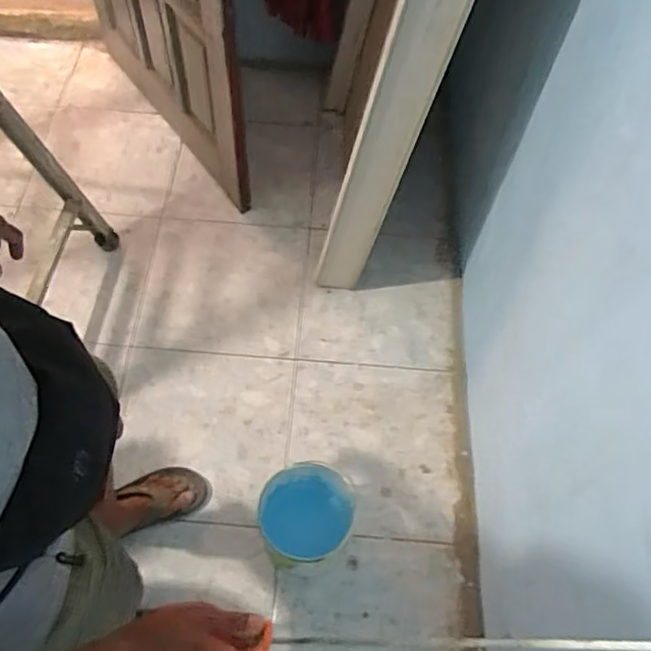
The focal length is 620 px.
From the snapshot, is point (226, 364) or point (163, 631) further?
point (226, 364)

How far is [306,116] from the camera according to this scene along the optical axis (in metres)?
1.86

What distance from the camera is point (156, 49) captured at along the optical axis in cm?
169.4

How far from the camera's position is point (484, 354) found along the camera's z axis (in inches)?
47.39

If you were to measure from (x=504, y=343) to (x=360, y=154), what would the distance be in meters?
0.48

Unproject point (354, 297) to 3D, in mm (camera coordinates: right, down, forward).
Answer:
(74, -71, 1592)

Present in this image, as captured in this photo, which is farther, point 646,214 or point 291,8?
point 291,8

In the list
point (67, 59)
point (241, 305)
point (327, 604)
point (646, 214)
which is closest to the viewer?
point (646, 214)

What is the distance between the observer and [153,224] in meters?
1.69

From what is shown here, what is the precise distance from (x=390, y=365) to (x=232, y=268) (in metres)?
0.49

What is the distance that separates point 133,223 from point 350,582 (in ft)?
3.57

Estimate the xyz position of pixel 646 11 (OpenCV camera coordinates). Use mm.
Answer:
(382, -374, 765)

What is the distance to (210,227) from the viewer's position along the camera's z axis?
1.69 metres

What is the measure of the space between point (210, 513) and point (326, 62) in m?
1.38

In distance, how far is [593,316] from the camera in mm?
854

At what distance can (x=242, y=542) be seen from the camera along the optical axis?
1.26 m

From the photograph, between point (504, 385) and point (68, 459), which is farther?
point (504, 385)

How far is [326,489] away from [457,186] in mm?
947

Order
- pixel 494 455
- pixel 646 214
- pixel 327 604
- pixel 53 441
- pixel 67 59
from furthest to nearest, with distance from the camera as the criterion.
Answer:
pixel 67 59 > pixel 327 604 > pixel 494 455 > pixel 646 214 > pixel 53 441

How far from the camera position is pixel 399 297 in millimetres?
1599

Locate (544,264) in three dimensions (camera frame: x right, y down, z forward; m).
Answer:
(0.353, -0.097, 1.018)

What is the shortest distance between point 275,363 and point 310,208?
48.2 centimetres

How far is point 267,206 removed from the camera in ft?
5.69
